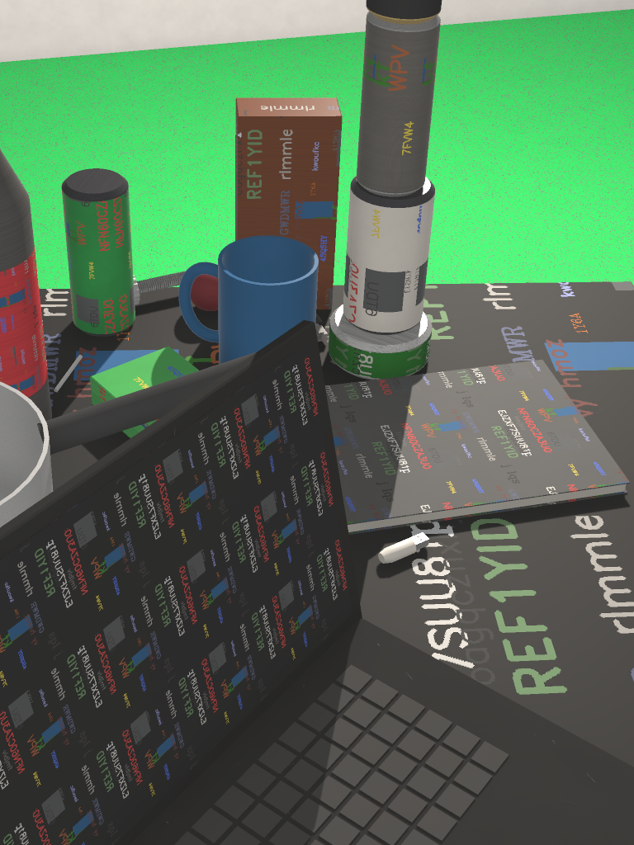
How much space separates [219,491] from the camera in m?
0.685

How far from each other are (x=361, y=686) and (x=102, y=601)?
209 mm

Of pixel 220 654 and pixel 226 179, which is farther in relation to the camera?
pixel 226 179

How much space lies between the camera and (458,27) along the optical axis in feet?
14.351

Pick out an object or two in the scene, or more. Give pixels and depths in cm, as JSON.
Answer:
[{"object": "can", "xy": [387, 258], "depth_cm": 100.2}]

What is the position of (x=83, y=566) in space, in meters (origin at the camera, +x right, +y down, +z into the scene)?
(-0.111, 0.069, 0.615)

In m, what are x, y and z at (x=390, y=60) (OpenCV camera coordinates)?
(0.052, -0.256, 0.913)

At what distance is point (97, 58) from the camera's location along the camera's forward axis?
13.210 ft

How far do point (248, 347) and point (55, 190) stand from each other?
2436mm

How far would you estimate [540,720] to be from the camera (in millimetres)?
761

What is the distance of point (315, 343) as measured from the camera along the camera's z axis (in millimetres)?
730

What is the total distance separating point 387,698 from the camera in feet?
2.522

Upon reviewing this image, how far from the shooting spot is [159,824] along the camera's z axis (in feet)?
2.273

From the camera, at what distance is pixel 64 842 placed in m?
0.641

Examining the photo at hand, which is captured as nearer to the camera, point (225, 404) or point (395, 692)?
point (225, 404)

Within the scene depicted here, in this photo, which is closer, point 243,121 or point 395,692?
point 395,692

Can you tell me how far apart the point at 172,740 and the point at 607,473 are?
0.415m

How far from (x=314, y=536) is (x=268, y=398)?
0.104 meters
